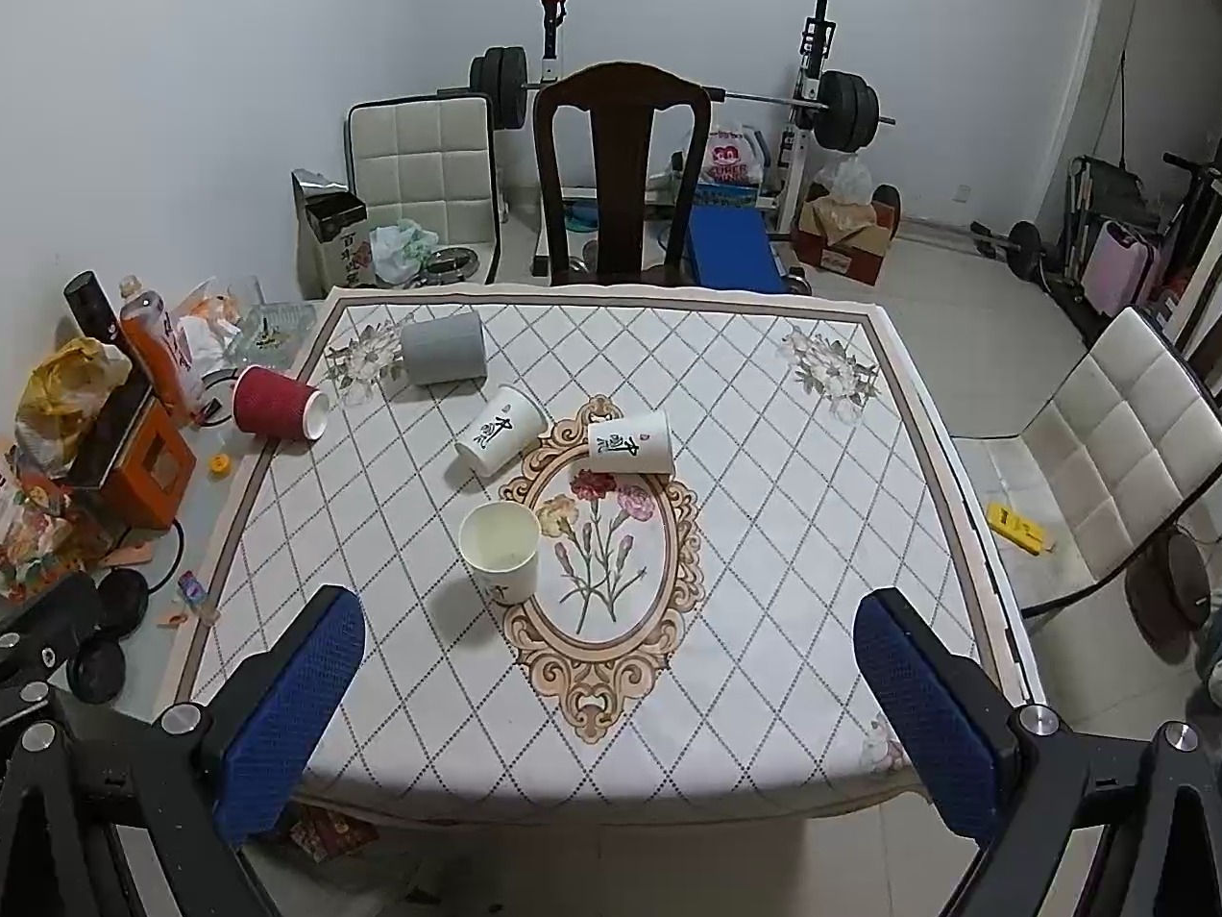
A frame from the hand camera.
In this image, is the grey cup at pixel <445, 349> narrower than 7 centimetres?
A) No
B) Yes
A

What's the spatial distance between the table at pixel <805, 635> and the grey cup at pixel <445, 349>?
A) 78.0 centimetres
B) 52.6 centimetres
B

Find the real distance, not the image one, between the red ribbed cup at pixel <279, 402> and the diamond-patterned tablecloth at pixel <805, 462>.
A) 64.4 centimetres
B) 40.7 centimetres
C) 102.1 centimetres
A

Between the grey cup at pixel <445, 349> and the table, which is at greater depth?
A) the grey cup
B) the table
A

